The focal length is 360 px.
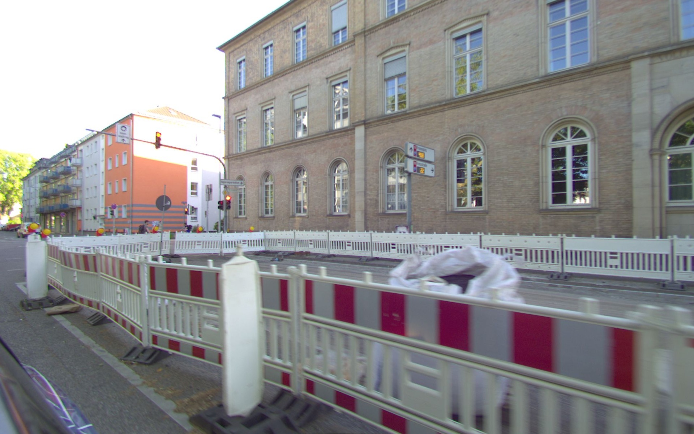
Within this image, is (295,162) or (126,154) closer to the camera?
(295,162)

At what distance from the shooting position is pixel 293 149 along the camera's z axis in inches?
809

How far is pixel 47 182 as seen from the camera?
6497 centimetres

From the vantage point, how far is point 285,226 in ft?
68.9

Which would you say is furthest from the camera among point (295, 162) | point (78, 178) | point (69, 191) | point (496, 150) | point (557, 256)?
point (69, 191)

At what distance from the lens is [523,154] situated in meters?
12.1

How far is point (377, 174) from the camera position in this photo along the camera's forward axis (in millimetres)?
16133

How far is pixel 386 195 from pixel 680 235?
966 cm

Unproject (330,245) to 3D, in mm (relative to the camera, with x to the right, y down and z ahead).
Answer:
(-445, 1209, 15156)

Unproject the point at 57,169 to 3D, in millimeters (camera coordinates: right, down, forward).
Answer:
(-48525, -7660, 61624)

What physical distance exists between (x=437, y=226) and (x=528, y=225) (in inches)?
129

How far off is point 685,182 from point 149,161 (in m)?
40.5

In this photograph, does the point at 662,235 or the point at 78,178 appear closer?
the point at 662,235

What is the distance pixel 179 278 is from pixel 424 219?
9175 millimetres

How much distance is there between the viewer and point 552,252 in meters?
9.61

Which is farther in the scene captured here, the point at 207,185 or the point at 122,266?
the point at 207,185

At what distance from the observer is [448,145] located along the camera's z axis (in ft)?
45.5

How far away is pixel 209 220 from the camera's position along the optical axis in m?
42.2

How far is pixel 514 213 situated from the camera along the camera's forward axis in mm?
12252

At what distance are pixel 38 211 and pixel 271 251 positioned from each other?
6942 centimetres

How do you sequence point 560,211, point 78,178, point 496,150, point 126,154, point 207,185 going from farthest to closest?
point 78,178
point 207,185
point 126,154
point 496,150
point 560,211

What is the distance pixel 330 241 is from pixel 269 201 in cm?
873

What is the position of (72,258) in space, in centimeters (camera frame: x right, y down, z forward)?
(-455, 70, 610)
